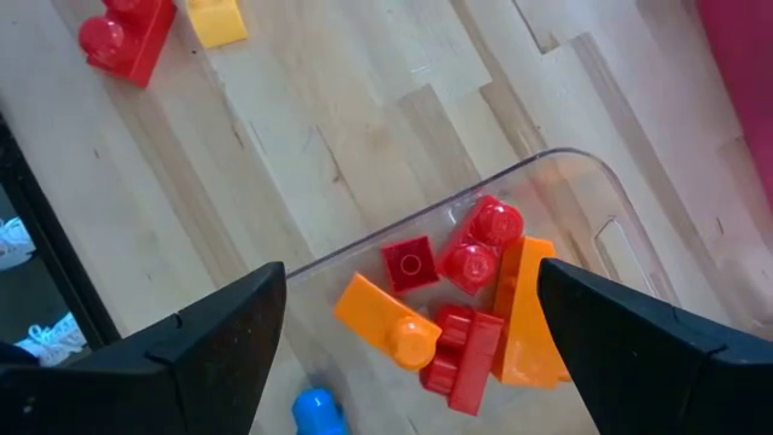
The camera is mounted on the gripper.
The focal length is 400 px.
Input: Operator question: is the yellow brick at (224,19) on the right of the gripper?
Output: no
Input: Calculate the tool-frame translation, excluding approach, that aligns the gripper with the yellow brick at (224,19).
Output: 0.121 meters to the left, 0.087 meters up
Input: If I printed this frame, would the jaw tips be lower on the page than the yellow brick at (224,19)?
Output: yes
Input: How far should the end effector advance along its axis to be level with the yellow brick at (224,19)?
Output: 0.202 meters
